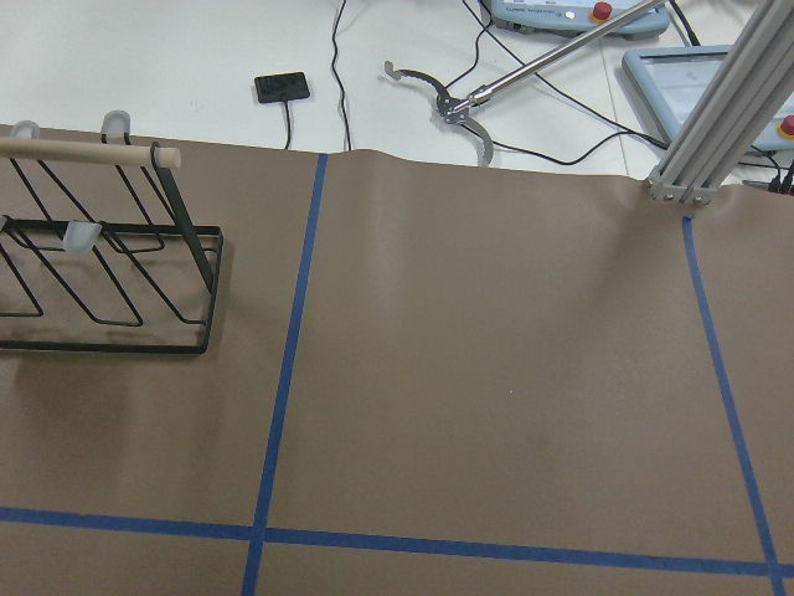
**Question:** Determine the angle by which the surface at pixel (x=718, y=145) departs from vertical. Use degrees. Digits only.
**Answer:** 1

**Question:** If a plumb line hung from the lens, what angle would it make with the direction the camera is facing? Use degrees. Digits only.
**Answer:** 31

